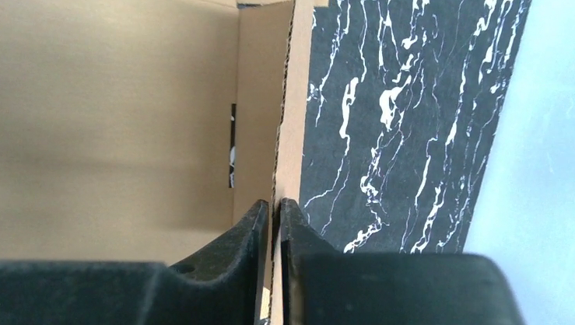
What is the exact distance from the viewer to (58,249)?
187 millimetres

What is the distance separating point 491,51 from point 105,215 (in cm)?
44.5

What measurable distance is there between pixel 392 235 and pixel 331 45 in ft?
0.71

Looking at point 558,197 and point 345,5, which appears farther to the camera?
point 558,197

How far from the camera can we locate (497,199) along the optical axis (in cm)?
48.1

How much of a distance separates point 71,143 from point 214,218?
10.0 centimetres

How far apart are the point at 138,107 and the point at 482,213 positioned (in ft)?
1.58

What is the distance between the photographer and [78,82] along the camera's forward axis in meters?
0.18

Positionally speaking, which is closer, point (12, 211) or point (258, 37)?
point (12, 211)

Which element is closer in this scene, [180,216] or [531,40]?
[180,216]

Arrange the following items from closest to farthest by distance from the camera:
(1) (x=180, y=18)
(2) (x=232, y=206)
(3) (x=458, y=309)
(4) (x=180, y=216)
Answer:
(3) (x=458, y=309) → (1) (x=180, y=18) → (4) (x=180, y=216) → (2) (x=232, y=206)

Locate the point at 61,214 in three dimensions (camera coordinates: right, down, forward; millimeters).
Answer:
(-124, 28, 184)

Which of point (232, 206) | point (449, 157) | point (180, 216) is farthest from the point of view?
point (449, 157)

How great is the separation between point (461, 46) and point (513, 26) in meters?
0.12

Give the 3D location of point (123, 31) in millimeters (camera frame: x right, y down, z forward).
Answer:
(-89, -71, 183)

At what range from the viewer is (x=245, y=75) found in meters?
0.22

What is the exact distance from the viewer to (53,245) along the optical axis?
0.18 meters

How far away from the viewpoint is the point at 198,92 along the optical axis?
0.702 feet

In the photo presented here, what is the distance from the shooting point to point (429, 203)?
0.40 metres

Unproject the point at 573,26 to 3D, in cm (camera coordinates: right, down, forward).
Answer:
(37.2, -17.8, 43.3)

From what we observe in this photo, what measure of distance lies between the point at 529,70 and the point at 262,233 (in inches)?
19.97

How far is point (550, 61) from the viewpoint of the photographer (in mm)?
449

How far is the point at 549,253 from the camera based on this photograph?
432 millimetres
